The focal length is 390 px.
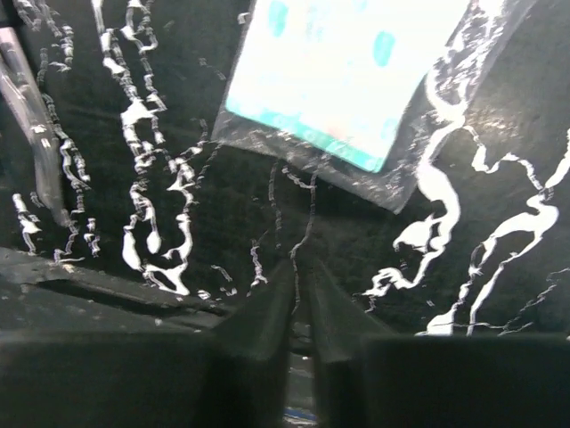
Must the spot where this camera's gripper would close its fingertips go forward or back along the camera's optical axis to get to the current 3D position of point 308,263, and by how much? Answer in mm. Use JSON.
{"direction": "forward", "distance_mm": 53}

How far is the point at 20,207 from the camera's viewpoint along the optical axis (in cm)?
22.5

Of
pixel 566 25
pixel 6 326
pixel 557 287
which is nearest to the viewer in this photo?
pixel 566 25

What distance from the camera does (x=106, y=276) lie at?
247 millimetres

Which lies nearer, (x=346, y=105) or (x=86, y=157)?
(x=346, y=105)

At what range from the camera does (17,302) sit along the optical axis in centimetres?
28.0

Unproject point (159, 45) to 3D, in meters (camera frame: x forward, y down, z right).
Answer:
(0.159, -0.069, -0.051)

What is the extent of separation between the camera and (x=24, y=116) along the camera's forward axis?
0.188 m

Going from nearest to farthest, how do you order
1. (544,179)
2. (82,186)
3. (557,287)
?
(544,179)
(557,287)
(82,186)

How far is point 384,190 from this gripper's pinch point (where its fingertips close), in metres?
0.054

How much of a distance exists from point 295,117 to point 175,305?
14.9cm

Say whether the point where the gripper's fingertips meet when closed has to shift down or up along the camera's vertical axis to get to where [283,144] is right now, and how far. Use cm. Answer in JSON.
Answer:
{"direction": "up", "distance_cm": 5.1}

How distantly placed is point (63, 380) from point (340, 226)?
15.8cm

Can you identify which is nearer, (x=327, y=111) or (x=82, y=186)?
(x=327, y=111)

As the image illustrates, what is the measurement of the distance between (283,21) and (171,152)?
0.080 m

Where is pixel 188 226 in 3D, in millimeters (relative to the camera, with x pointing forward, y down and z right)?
(206, 6, -50)

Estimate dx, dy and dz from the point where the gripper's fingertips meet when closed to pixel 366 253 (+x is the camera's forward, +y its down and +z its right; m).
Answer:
(0.042, -0.001, 0.035)

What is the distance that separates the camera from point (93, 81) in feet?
0.572

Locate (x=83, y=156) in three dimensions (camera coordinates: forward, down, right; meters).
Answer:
(0.197, -0.029, -0.100)

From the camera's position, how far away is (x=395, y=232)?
18.1cm

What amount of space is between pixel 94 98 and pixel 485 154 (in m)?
0.172

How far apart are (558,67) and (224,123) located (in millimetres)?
130

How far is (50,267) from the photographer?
0.256 metres

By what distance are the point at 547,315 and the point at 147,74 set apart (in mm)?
222

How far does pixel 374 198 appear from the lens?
174mm

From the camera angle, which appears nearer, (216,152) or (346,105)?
(346,105)

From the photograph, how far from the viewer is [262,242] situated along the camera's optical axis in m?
0.201
